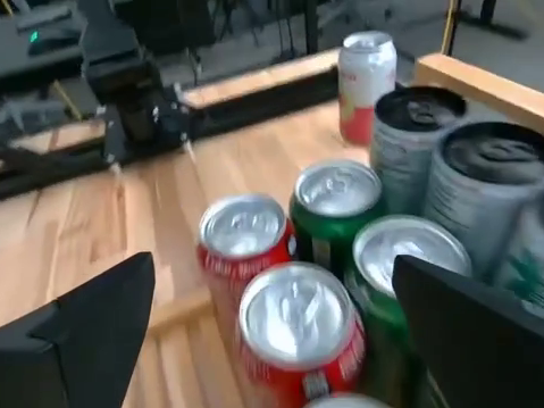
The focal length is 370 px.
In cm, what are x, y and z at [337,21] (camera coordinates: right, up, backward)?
(58.8, 165.0, -333.9)

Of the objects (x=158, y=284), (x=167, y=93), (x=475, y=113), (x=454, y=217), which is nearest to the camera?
(x=454, y=217)

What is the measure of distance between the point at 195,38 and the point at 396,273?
3310mm

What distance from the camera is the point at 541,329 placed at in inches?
2.61

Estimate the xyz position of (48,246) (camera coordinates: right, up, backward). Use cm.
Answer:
(-26.7, -5.0, -41.8)

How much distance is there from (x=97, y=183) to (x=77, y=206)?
4.6 cm

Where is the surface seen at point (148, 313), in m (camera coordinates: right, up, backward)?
(-0.033, -0.029, -0.096)

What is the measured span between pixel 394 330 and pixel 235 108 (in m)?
0.475

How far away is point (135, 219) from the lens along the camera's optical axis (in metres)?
0.433

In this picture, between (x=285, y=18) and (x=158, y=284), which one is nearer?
(x=158, y=284)

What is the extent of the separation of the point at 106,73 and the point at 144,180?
142 mm

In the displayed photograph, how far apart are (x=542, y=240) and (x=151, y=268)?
0.158 metres

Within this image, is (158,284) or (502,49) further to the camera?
(502,49)

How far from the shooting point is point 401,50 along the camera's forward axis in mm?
2758

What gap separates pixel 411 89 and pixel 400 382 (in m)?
0.182

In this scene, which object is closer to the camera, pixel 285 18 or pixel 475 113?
pixel 475 113

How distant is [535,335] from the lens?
2.53 inches

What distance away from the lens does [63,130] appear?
630 millimetres

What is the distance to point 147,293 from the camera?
9.4cm

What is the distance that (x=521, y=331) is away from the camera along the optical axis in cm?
6.6

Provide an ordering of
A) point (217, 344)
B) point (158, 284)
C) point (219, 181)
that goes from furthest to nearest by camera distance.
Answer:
point (219, 181)
point (158, 284)
point (217, 344)

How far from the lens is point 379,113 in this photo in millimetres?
239

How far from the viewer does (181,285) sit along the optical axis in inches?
13.92
